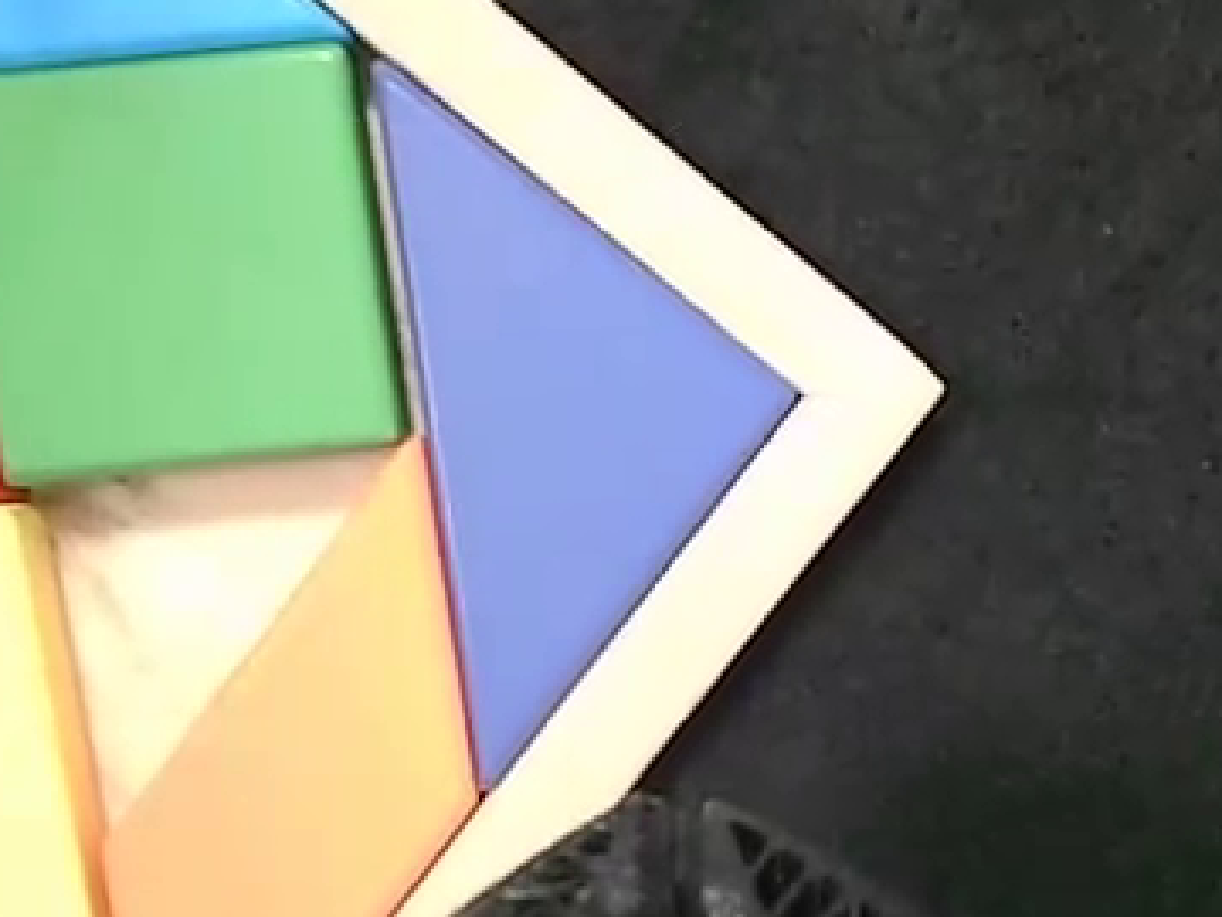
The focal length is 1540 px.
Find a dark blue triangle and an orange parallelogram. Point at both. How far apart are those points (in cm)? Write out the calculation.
Dark blue triangle: pixel (551, 426), depth ≈ 14.7 cm
Orange parallelogram: pixel (293, 823), depth ≈ 15.0 cm
Gap in the image plane ≈ 4.6 cm
Depth gap = 15.0 - 14.7 = 0.3 cm
Distance = √(gap in the image plane² + depth gap²) = √(4.6² + 0.3²) = 4.6 cm
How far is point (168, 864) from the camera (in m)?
0.15
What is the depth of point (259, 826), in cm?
15.0
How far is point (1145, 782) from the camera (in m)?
0.16
